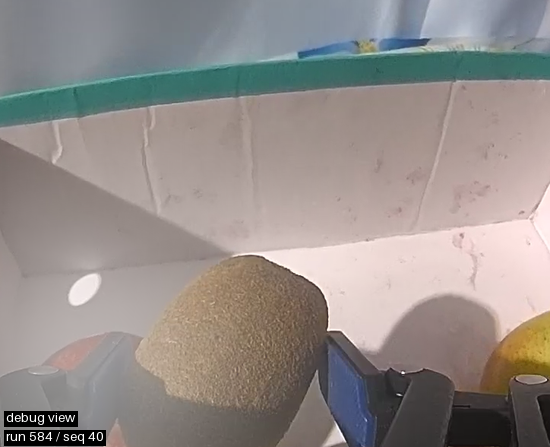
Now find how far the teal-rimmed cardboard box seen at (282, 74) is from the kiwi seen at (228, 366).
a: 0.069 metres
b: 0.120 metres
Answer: b
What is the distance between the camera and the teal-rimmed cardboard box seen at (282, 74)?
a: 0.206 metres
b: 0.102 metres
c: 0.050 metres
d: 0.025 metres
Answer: a
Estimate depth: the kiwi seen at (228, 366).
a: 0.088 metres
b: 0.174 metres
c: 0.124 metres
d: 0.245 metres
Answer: c
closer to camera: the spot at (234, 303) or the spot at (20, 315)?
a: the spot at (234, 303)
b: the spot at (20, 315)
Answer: a
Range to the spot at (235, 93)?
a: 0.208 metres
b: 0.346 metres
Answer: a
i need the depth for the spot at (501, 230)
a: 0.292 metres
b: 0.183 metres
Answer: a
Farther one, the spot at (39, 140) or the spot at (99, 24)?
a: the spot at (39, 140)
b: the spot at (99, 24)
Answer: b
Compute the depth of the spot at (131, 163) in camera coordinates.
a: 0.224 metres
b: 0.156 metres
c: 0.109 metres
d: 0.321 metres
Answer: a
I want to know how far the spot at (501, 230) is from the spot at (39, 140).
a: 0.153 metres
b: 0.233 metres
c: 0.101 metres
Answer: b
